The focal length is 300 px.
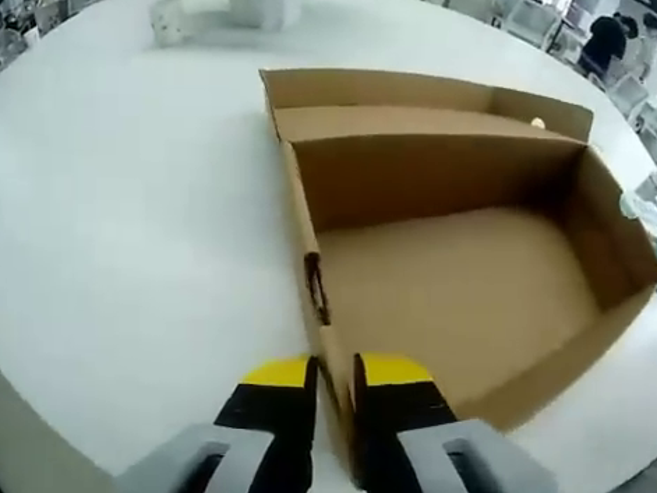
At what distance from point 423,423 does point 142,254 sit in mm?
213

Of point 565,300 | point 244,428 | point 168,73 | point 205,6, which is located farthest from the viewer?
point 205,6

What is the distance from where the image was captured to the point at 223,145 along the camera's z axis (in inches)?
10.00

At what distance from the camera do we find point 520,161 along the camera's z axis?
201 mm

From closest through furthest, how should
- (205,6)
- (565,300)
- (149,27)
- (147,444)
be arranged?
(147,444), (565,300), (149,27), (205,6)

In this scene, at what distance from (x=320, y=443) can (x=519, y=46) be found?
105.2cm

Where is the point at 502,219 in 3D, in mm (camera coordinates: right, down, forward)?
(161, -22, 239)

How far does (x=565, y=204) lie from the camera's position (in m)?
0.24

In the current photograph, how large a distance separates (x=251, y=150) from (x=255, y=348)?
173mm

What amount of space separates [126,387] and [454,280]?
243 mm

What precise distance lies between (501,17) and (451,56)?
263.4cm

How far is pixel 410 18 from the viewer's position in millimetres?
530

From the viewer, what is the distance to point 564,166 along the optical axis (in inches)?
8.60

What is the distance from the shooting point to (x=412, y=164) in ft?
0.58

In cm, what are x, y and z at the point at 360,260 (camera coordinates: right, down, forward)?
(2.2, 1.0, 20.5)

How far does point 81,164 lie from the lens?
23.0cm

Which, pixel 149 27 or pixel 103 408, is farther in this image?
pixel 149 27

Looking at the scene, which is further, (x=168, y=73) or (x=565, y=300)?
(x=168, y=73)

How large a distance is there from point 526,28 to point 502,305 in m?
3.02

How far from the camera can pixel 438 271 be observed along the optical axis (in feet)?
0.67

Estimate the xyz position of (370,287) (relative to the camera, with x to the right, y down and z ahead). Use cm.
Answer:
(2.8, 2.7, 19.5)

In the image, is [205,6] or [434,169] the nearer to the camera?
[434,169]

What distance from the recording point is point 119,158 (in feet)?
0.78
